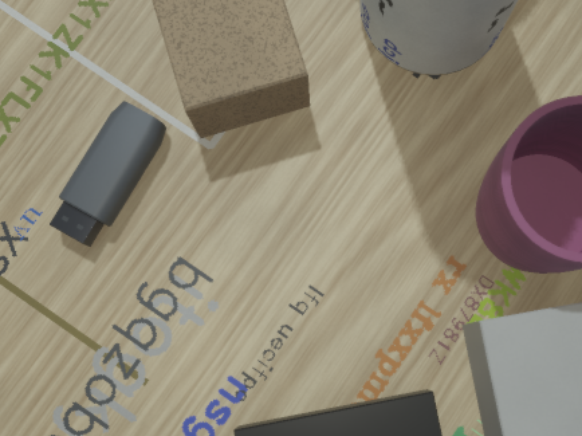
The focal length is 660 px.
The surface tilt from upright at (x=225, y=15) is 90 degrees.
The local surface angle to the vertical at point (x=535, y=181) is 90 degrees.
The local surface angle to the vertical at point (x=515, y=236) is 0 degrees.
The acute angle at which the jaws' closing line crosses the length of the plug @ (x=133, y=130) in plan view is 59 degrees.
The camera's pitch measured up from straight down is 12 degrees.
